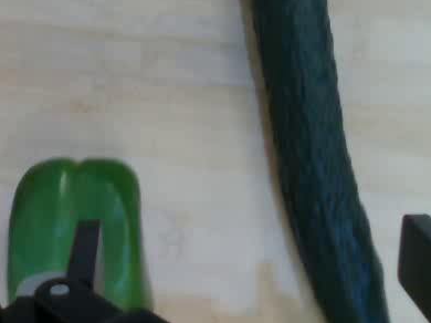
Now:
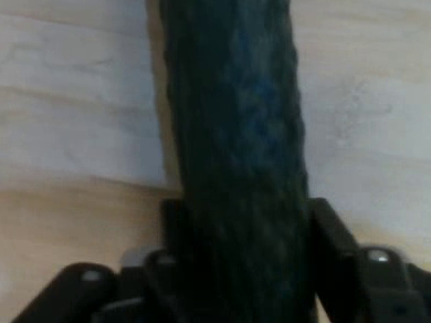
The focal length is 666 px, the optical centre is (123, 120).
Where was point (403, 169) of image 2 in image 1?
[398, 70]
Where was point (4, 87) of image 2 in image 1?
[157, 36]
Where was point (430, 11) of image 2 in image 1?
out of view
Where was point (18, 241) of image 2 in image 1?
[169, 121]
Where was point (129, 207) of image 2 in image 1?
[234, 99]
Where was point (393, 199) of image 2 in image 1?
[393, 87]
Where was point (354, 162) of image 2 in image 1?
[368, 67]
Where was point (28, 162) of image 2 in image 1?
[172, 77]
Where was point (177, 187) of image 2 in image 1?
[261, 86]
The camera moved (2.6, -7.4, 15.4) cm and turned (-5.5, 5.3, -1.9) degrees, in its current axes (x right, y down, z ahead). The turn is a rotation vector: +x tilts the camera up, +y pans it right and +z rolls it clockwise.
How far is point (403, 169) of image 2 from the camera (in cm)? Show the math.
Same point in image 1: (398, 70)
Lens distortion: small
Corrected for the turn = (398, 70) rotated by (5.5, -5.3, 1.9) degrees = (333, 16)
Shift in y = 16 - 169 = -153 px
Pixels from centre = 16 - 120 = -104 px
Depth = (focal length * move down - pixels from centre * move ahead) / shift = (666 * (-7.4) - (-104) * 15.4) / (-153) = (-4928.4 - (-1601.6)) / (-153) = -3326.8 / (-153) = 21.7 cm
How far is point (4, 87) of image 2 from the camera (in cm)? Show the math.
Same point in image 1: (157, 36)
Lens distortion: small
Corrected for the turn = (157, 36) rotated by (5.5, -5.3, 1.9) degrees = (99, -30)
Shift in y = -30 - 87 = -117 px
Pixels from centre = -30 - 120 = -150 px
Depth = (focal length * move down - pixels from centre * move ahead) / shift = (666 * (-7.4) - (-150) * 15.4) / (-117) = (-4928.4 - (-2310)) / (-117) = -2618.4 / (-117) = 22.4 cm
